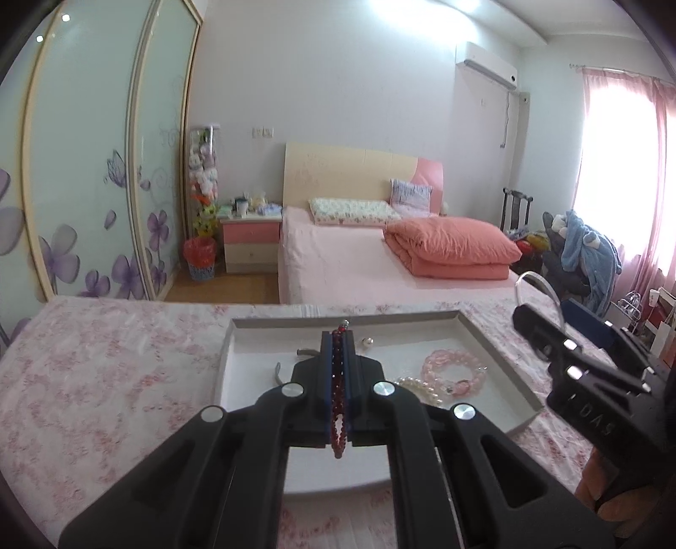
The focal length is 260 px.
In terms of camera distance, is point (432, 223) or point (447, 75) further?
point (447, 75)

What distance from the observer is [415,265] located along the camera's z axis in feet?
4.036

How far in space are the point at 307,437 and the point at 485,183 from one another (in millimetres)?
3105

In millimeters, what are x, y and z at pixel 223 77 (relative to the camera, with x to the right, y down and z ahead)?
(-930, -1623, 1503)

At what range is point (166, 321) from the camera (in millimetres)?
313

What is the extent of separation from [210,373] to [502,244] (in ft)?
4.734

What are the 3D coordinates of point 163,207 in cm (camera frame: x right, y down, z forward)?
(-122.8, -47.9, 149.7)

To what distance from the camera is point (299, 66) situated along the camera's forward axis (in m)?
1.609

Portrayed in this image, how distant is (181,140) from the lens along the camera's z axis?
1.596 m

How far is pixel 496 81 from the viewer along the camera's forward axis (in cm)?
184.5

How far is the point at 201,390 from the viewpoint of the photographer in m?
0.227

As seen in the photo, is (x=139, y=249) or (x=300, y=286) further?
(x=139, y=249)

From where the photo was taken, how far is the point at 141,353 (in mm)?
247

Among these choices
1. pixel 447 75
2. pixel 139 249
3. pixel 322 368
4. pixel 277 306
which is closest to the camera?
pixel 322 368

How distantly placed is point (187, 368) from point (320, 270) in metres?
0.953

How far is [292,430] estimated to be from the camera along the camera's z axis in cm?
6.3

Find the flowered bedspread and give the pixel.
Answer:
[105, 380]

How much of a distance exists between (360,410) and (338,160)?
2.163 metres
